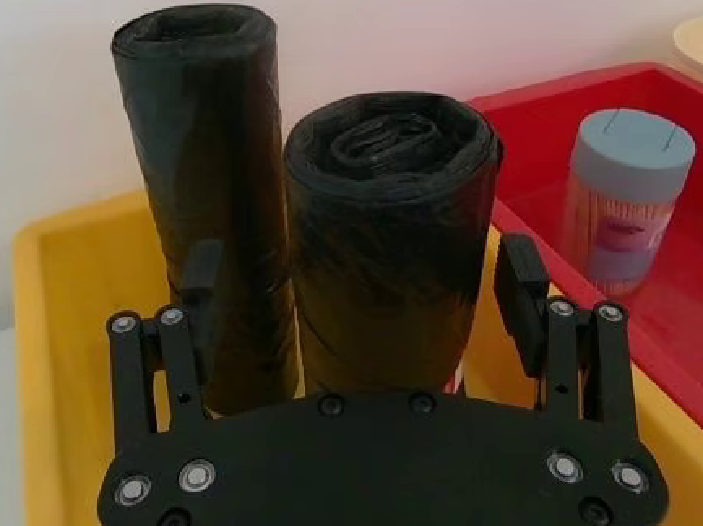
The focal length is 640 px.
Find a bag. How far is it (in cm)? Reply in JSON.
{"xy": [392, 213], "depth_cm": 12.6}
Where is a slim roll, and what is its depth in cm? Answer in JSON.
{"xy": [195, 150], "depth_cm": 19.3}
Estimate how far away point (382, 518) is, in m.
0.084
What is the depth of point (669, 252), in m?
0.345
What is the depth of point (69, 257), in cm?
27.3
